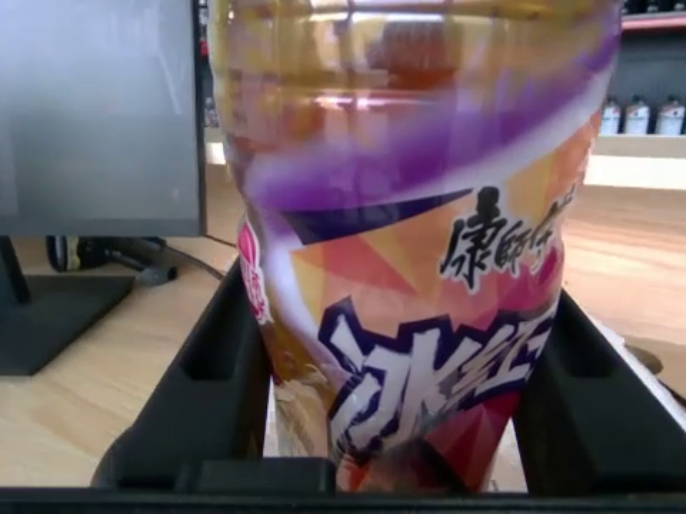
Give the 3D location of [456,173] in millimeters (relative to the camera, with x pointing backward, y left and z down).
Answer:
(-60, -15, -11)

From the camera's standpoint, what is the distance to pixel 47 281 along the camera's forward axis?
21.38 inches

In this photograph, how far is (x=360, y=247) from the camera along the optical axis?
2.59 inches

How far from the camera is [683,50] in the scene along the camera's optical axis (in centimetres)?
144.7

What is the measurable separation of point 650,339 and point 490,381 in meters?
0.423

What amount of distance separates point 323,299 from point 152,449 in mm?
33

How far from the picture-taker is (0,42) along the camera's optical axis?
40.5cm

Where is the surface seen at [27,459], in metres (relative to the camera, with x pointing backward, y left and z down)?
(-0.310, 0.210, 0.135)

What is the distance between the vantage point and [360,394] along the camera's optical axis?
0.079m

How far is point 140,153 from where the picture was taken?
0.398 meters

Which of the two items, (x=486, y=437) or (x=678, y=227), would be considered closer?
(x=486, y=437)

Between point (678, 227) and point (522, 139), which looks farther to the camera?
point (678, 227)

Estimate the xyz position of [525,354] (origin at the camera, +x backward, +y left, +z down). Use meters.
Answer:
(-0.081, -0.032, 0.017)

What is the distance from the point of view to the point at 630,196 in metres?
0.384

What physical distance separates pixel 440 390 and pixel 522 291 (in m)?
0.021

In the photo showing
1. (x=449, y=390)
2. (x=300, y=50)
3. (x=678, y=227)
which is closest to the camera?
(x=300, y=50)

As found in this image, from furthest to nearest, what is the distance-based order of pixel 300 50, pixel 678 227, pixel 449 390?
pixel 678 227
pixel 449 390
pixel 300 50

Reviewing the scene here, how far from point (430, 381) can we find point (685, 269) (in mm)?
413

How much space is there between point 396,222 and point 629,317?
43.9 cm

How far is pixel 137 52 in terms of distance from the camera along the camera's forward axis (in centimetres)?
38.9

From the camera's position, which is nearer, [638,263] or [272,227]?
[272,227]

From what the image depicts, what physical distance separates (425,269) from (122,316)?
489 mm

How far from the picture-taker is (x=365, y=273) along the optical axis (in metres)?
0.067
